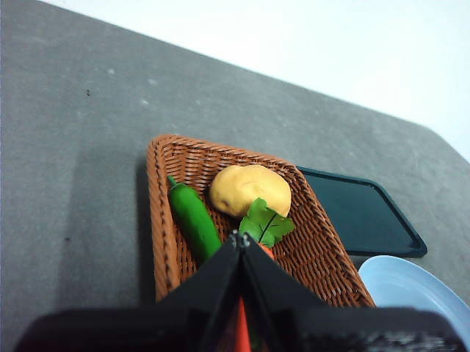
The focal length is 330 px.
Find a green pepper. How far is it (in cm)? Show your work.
Position in the image: (194, 221)
Edge pixels: (177, 223), (206, 209)
Span in the image = √((206 - 177)² + (223 - 209)²) = 32 px
Physical span ≈ 3.2 cm
Depth = focal length × physical span / span in the image = 330 × 3.2 / 32 = 33.0 cm
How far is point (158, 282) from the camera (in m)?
0.230
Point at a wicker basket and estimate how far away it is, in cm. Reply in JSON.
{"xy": [311, 253], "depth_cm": 35.7}
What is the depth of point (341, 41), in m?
0.820
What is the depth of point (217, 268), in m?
0.098
